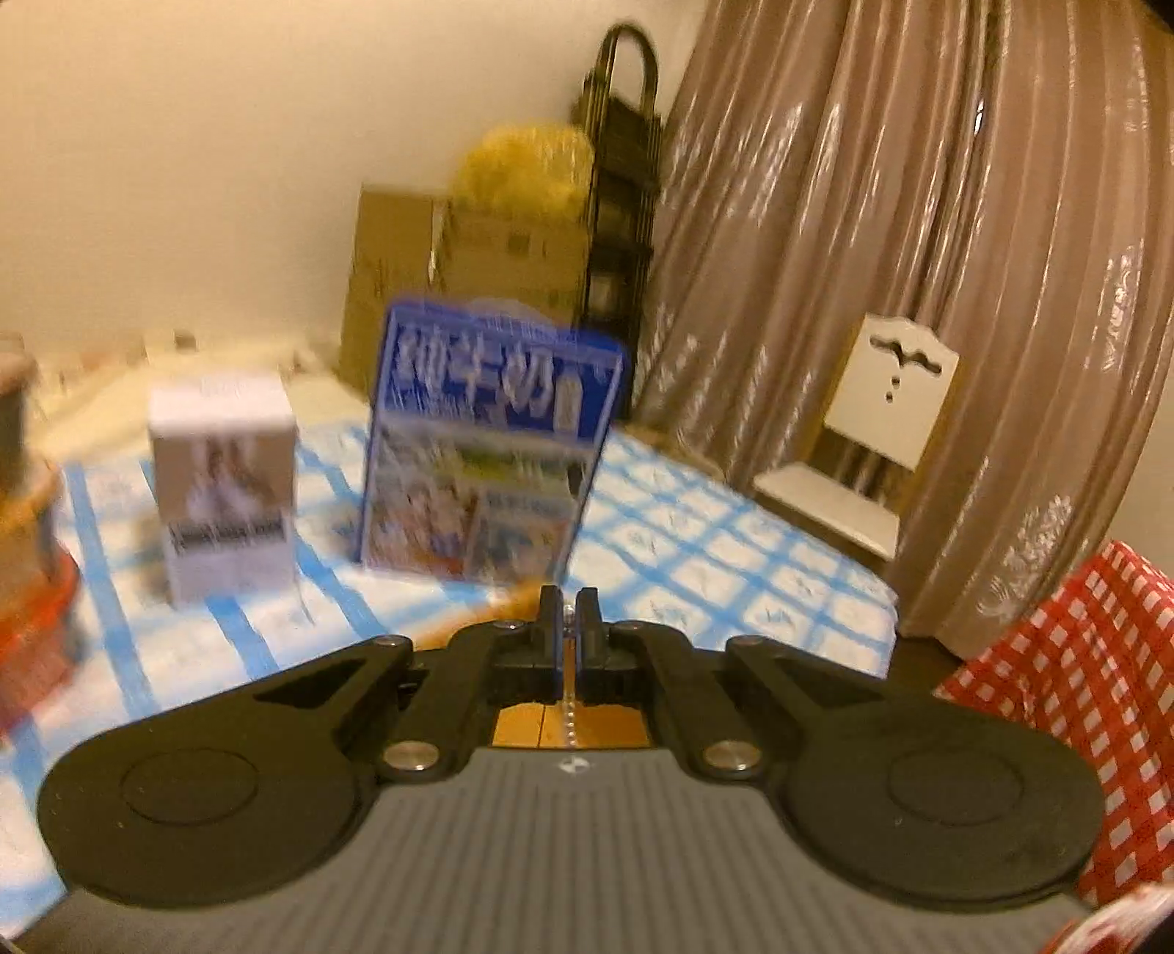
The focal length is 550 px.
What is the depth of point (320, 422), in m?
0.85
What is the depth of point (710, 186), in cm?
174.5
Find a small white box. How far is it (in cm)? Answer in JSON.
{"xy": [226, 432], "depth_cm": 37.9}
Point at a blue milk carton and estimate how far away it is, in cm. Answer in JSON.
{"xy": [491, 415], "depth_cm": 50.5}
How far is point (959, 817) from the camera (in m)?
0.04
